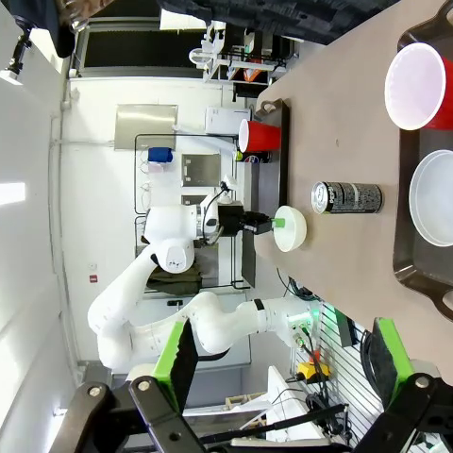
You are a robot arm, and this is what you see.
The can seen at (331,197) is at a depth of 520 millimetres.
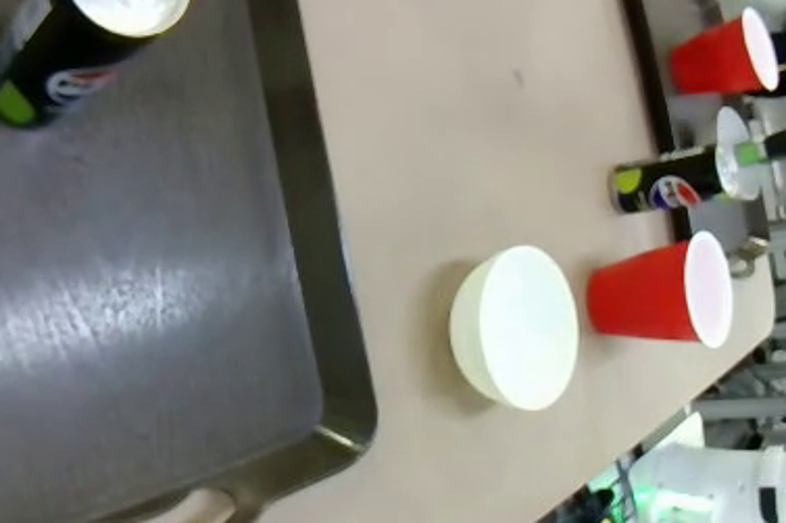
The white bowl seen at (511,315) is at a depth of 541 millimetres.
